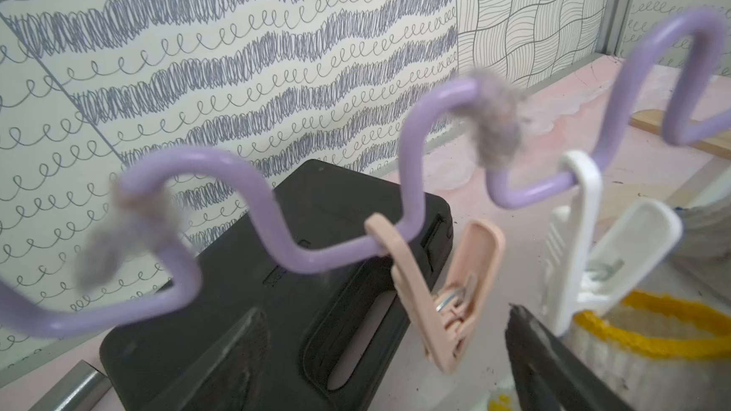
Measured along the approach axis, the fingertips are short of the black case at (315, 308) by 7 centimetres.
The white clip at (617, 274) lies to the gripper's right.
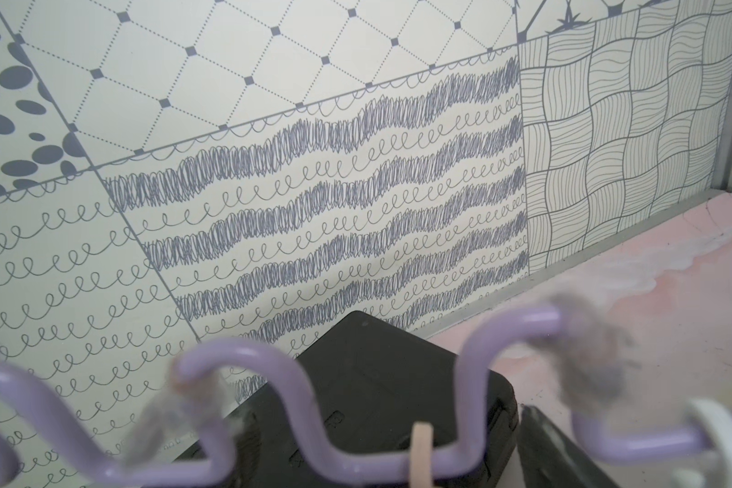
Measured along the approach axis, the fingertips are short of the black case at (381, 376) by 12 centimetres.
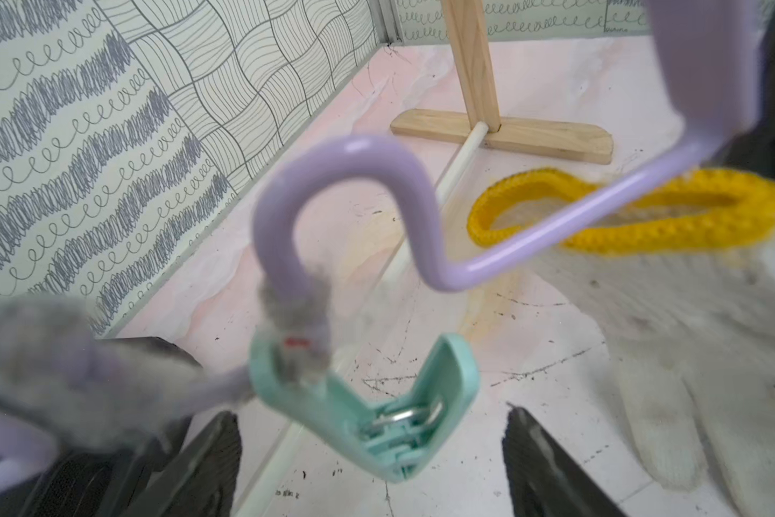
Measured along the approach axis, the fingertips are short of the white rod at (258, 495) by 6 centimetres.
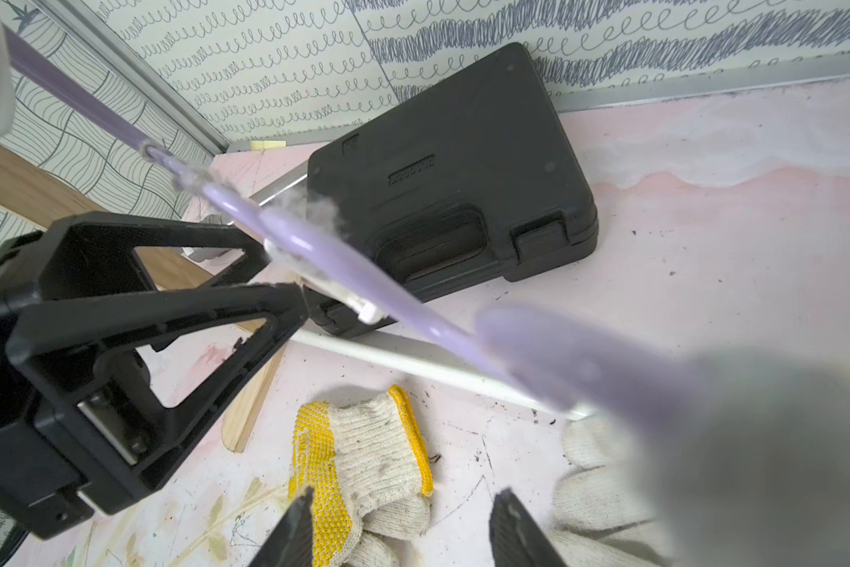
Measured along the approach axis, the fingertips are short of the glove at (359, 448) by 15 centimetres.
